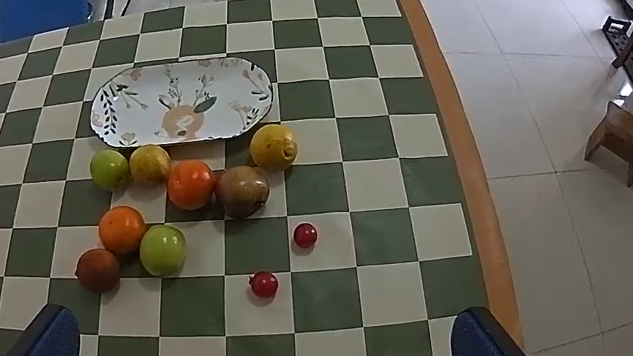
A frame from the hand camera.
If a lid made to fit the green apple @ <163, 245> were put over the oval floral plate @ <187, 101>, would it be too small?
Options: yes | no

yes

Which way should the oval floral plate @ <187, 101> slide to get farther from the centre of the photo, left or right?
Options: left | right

left

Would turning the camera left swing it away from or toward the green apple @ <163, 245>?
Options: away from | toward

toward

